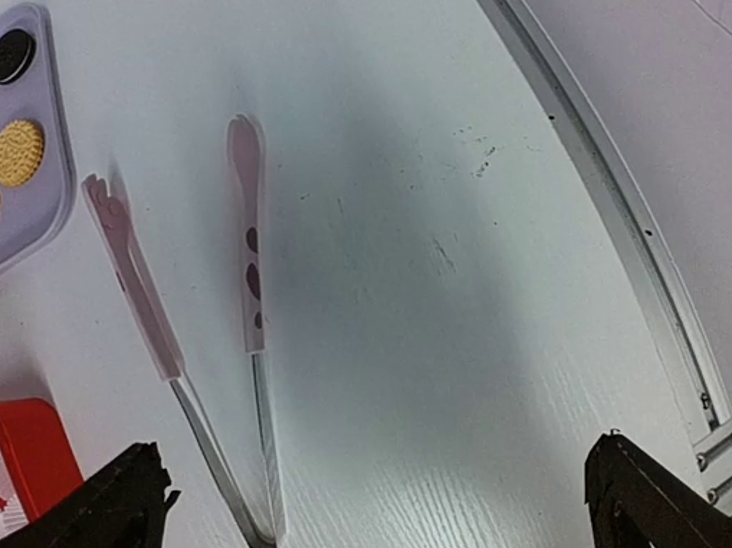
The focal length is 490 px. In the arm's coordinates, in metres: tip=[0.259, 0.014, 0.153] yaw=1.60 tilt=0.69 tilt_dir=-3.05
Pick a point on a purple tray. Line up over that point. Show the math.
Purple tray: pixel (35, 210)
Where the gripper would land: (391, 394)
Offset right in the picture ≈ -0.235 m
Offset up in the picture ≈ 0.107 m
Picture right, in the arm's axes = (cos(yaw), sin(yaw)) = (cos(1.60), sin(1.60)) = (-0.029, 1.000)
Picture up, in the arm's axes = (-sin(yaw), cos(yaw)) = (-1.000, -0.029)
Move = offset right × picture right + offset up × picture up = -0.235 × (-0.029, 1.000) + 0.107 × (-1.000, -0.029) = (-0.100, -0.238) m
New position = tip + move = (0.259, 0.014) + (-0.100, -0.238) = (0.159, -0.224) m
Length of the move = √((-0.100)² + (-0.238)²) = 0.258 m
Lined up to begin with (within 0.02 m)? 0.258 ≥ 0.02, so no
